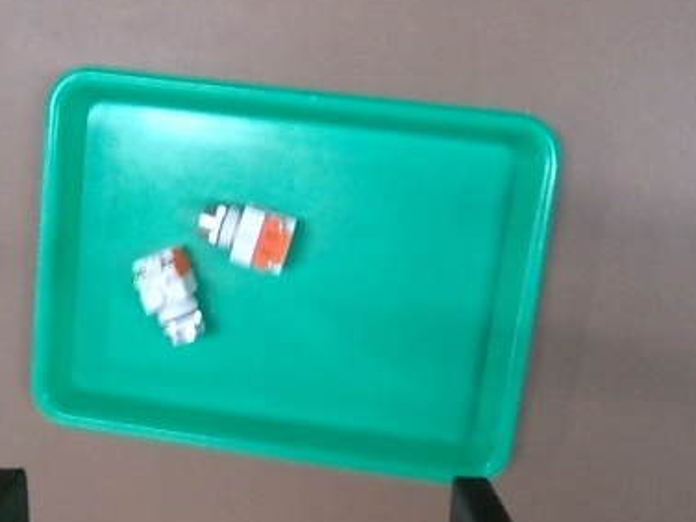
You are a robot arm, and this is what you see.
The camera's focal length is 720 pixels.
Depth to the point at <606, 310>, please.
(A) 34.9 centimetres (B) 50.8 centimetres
(B) 50.8 centimetres
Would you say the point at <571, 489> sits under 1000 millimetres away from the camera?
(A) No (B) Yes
(B) Yes
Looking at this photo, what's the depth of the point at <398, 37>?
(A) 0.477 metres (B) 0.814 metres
(A) 0.477 metres
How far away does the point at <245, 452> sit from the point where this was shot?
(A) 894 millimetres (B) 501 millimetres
(B) 501 millimetres
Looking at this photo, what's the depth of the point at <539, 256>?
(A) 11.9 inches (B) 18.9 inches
(B) 18.9 inches
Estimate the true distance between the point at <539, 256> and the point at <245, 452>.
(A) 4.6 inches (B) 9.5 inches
(B) 9.5 inches
